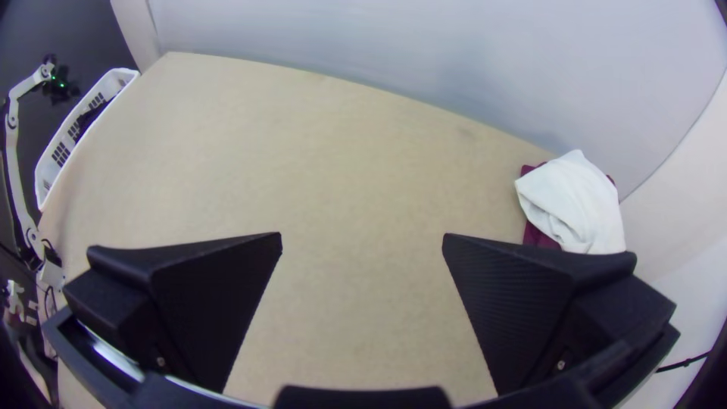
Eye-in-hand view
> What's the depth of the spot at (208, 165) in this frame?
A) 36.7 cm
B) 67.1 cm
A)
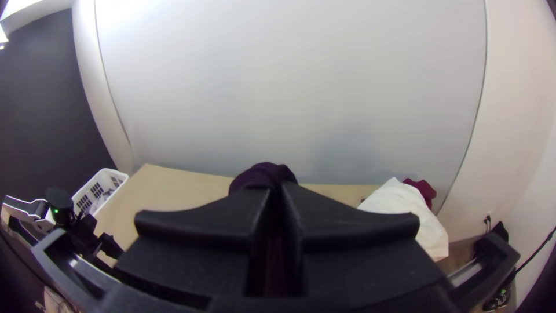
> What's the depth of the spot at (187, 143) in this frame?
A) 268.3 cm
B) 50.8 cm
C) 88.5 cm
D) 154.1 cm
C)
